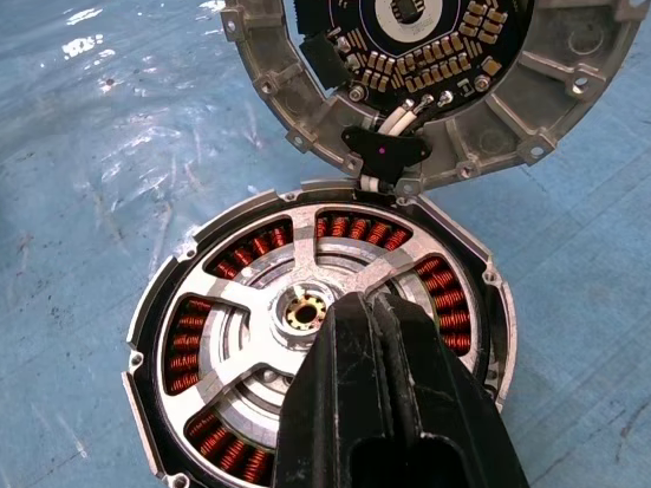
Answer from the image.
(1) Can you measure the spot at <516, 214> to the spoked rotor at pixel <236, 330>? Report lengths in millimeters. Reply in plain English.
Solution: The distance of the spot at <516, 214> from the spoked rotor at pixel <236, 330> is about 104 mm.
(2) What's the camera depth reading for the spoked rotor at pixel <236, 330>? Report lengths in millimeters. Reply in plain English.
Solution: In this image, the depth of the spoked rotor at pixel <236, 330> is roughly 120 mm.
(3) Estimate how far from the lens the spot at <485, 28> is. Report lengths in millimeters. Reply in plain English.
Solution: Along the camera's viewing axis, the spot at <485, 28> is 104 mm out.
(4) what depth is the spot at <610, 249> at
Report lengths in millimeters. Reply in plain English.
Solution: The spot at <610, 249> sits 146 mm from the camera.
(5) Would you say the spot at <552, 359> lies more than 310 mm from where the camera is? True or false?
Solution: False
